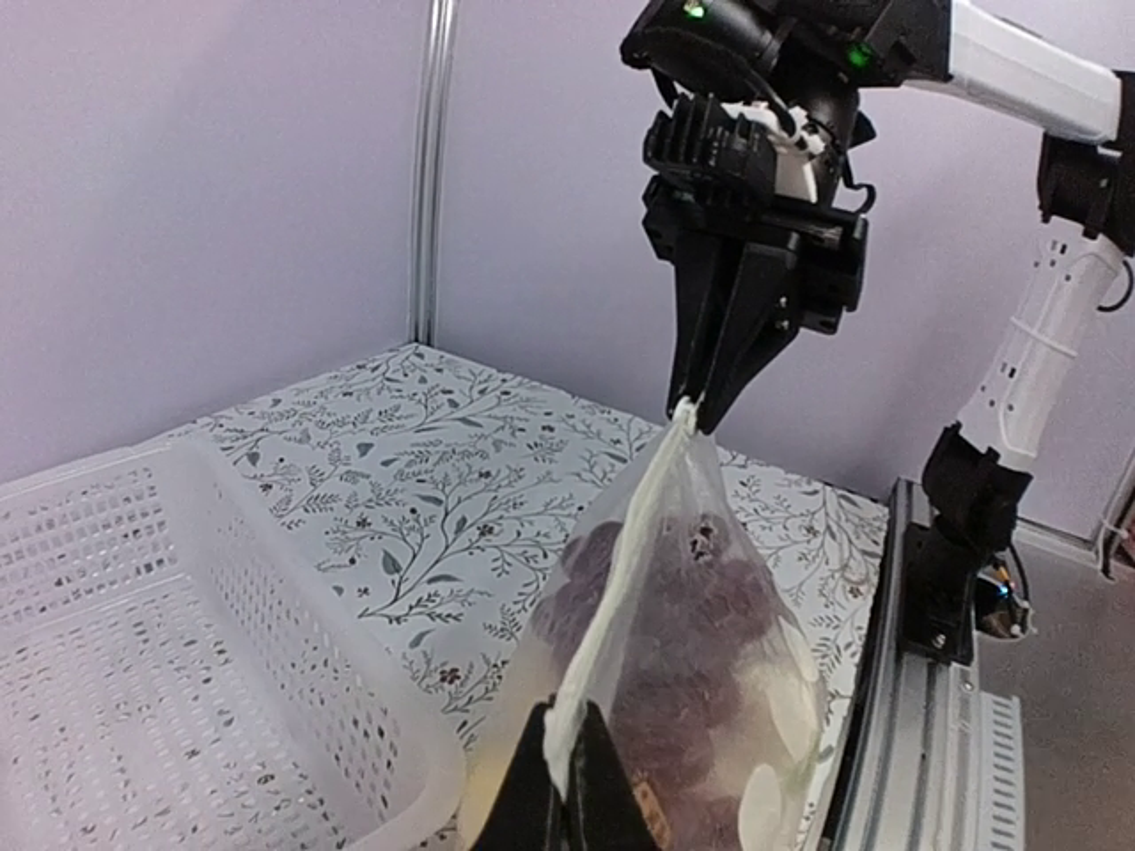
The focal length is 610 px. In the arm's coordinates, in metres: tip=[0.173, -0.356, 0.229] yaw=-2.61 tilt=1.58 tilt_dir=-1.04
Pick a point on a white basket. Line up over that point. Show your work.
White basket: pixel (195, 699)
Where the gripper would land: below the image
Gap right in the image ≈ -0.203 m
Gap up in the image ≈ 0.134 m
Image right, in the arm's axes = (cos(yaw), sin(yaw)) = (cos(-2.61), sin(-2.61)) = (-0.862, -0.507)
Image up, in the arm's axes = (-sin(yaw), cos(yaw)) = (0.507, -0.862)
Move = gap right · image right + gap up · image up = -0.203 · (-0.862, -0.507) + 0.134 · (0.507, -0.862) = (0.243, -0.013) m
Target = tip + move = (0.173, -0.356) + (0.243, -0.013) = (0.416, -0.369) m
Distance to move = √(0.243² + (-0.013)²) = 0.243 m
Lined up to begin with (within 0.02 m)? 0.243 ≥ 0.02, so no
